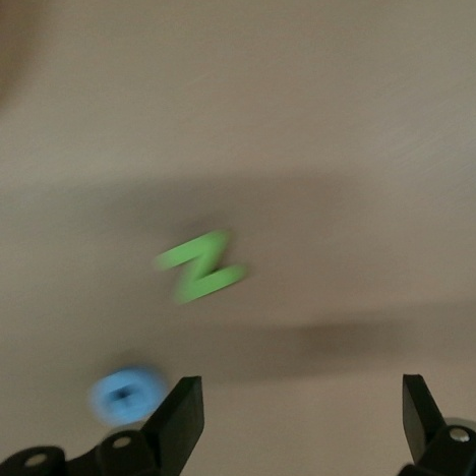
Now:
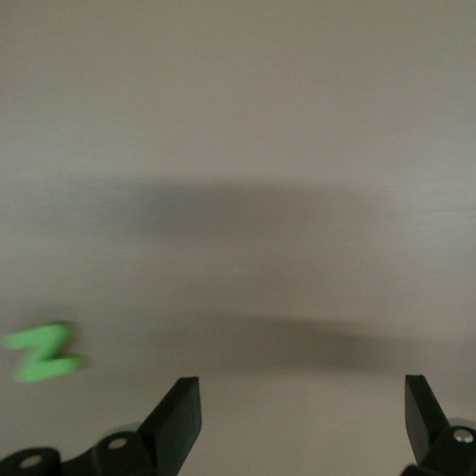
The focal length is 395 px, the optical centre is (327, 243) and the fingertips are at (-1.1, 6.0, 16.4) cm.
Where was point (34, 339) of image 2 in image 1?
[194, 251]
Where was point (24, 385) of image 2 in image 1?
[183, 307]
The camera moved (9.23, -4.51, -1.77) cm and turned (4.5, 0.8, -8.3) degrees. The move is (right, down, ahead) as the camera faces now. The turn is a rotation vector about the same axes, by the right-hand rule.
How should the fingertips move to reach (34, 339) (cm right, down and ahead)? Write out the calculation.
Same point in image 1: (194, 251)
Lens distortion: small
With the camera's turn undone = (194, 251) rotated by (-4.5, -0.8, 8.3) degrees = (185, 262)
Shift in x = 185 − 34 = 151 px
Pixels from centre = 185 − 327 = -142 px
Depth = (focal length × move right − pixels from centre × move ahead) ÷ shift = (395 × 9.23 − (-142) × (-1.77)) ÷ 151 = (3645.85 − 251.34) ÷ 151 = 3394.51 ÷ 151 = 22.5 cm
Right of the camera ≈ -17.0 cm
Down from the camera ≈ 5.5 cm
Offset = (right, down, depth) − fingertips = (-17.0, 5.5, 22.5) − (-1.1, 6.0, 16.4) = (-15.9, -0.5, 6.1) cm
Would the fingertips close on that exact spot? no
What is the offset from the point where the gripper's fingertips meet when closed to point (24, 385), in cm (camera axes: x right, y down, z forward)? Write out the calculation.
Same point in image 1: (183, 307)
Lens distortion: small
With the camera's turn undone = (183, 307) rotated by (-4.5, -0.8, 8.3) degrees = (165, 317)
Shift in x = 165 − 24 = 141 px
Pixels from centre = 165 − 327 = -162 px
Depth = (focal length × move right − pixels from centre × move ahead) ÷ shift = (395 × 9.23 − (-162) × (-1.77)) ÷ 141 = (3645.85 − 286.74) ÷ 141 = 3359.11 ÷ 141 = 23.8 cm
Right of the camera ≈ -18.5 cm
Down from the camera ≈ 8.7 cm
Offset = (right, down, depth) − fingertips = (-18.5, 8.7, 23.8) − (-1.1, 6.0, 16.4) = (-17.4, 2.7, 7.4) cm
Would the fingertips close on that exact spot? no
